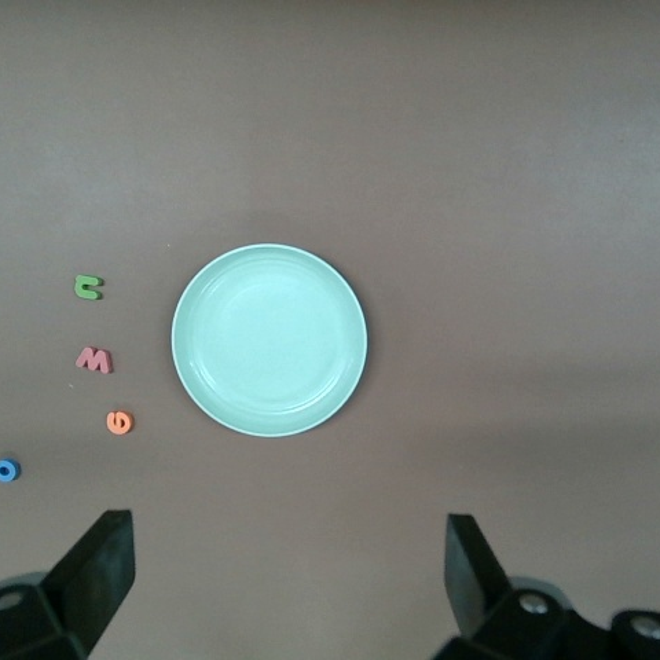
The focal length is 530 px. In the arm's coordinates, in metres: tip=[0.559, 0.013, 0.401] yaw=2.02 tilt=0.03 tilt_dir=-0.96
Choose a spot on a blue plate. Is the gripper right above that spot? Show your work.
Blue plate: pixel (268, 322)
Spot straight below the gripper: (325, 344)
Error right in the image ≈ -0.059 m
Error up in the image ≈ 0.023 m
Image right, in the arm's axes = (cos(yaw), sin(yaw)) = (cos(2.02), sin(2.02)) = (-0.434, 0.901)
Image up, in the arm's axes = (-sin(yaw), cos(yaw)) = (-0.901, -0.434)
Move = error right × image right + error up × image up = -0.059 × (-0.434, 0.901) + 0.023 × (-0.901, -0.434) = (0.005, -0.063) m
Target = tip + move = (0.559, 0.013) + (0.005, -0.063) = (0.564, -0.050) m
Length of the move = √(0.005² + (-0.063)²) = 0.063 m
Lined up (within 0.02 m)? 0.063 ≥ 0.02, so no
